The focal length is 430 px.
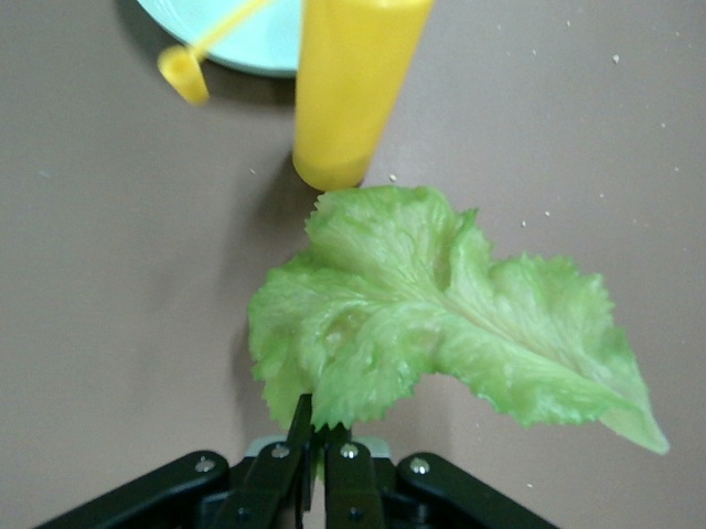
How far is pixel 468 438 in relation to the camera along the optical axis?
23.4cm

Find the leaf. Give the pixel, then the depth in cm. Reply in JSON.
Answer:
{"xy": [441, 320], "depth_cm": 15.3}

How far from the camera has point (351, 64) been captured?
0.166 m

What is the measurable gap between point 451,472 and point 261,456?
0.165ft

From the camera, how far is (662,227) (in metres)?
0.295

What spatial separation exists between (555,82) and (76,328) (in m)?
0.352

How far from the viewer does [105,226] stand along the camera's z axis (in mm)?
234

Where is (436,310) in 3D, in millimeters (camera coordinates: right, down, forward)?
(29, 16, 156)

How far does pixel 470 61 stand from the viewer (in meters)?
0.308

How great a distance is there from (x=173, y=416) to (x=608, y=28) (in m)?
0.419

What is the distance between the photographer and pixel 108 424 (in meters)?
0.207

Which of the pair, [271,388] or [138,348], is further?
[138,348]

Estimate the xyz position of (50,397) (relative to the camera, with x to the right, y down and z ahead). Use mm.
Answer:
(-149, 64, 207)

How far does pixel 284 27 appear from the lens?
28.0cm

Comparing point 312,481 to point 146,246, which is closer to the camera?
point 312,481

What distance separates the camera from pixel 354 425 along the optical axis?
0.740ft

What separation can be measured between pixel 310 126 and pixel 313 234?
0.209 ft

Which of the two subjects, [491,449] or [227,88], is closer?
[491,449]
